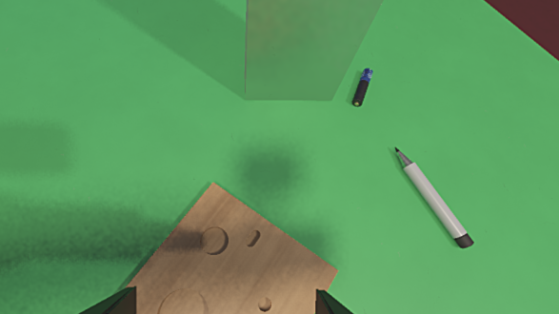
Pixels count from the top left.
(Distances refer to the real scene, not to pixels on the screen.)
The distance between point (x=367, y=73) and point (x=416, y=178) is 11.8 cm.
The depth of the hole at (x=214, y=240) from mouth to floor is 0.5 cm.
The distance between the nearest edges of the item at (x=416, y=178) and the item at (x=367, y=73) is 5.3 cm.
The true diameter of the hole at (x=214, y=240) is 2.2 cm.
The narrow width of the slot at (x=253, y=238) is 0.8 cm.
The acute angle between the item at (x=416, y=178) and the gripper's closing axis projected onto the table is 61°.
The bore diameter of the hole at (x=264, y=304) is 1.0 cm.
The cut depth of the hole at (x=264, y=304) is 0.6 cm.
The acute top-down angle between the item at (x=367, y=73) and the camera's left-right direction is 69°.
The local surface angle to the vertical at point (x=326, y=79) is 0°.
